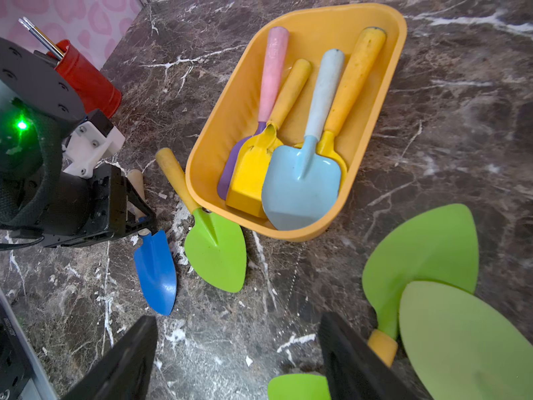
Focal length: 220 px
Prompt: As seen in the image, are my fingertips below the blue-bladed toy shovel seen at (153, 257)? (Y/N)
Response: Y.

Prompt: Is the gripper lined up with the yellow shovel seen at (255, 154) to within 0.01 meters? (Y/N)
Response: N

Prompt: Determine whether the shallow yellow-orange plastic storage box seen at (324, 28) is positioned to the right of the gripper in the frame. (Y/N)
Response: Y

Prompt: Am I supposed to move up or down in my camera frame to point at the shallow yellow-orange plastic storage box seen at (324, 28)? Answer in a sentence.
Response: Move the hand up.

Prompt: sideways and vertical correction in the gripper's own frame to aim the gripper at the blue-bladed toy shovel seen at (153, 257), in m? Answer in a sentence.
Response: Move 0.107 meters to the left and 0.105 meters down.

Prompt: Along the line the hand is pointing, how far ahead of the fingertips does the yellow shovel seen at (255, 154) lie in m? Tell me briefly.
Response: Roughly 0.194 meters.

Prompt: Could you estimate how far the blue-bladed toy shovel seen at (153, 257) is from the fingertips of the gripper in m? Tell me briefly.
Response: Looks like 0.224 meters.

